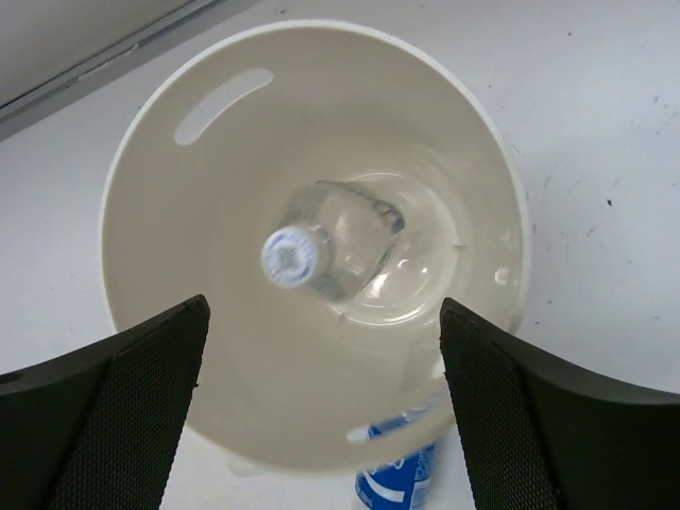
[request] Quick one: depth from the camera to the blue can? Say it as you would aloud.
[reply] Three hundred fifty millimetres
